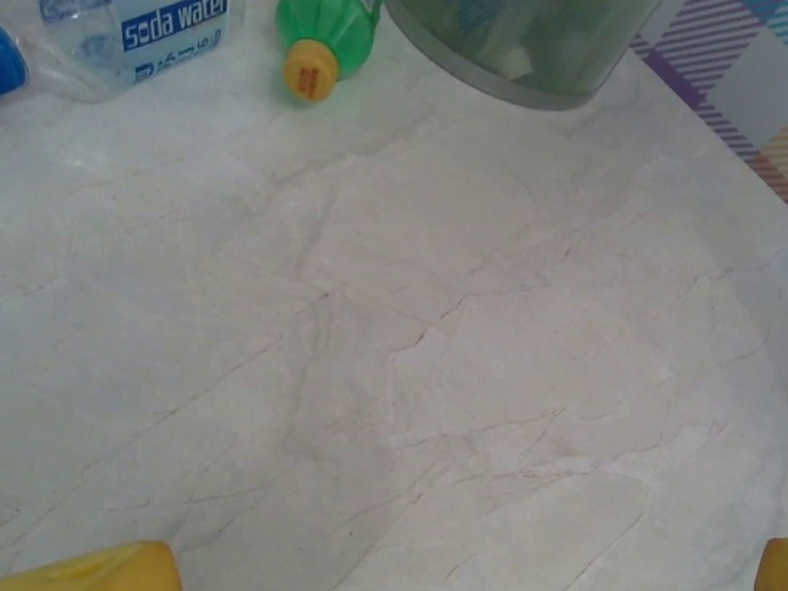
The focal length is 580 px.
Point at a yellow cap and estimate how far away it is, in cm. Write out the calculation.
Position in the image: (311, 70)
Edges: (285, 70), (338, 70)
Span in the image = 338 - 285 = 53 px
True span: about 3.0 cm
Depth = focal length * true span / span in the image = 580 * 3.0 / 53 = 32.8 cm
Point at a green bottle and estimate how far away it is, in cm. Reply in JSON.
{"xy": [327, 36], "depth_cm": 34.0}
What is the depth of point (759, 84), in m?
0.615
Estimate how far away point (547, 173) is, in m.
0.433
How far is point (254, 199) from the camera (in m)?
0.315
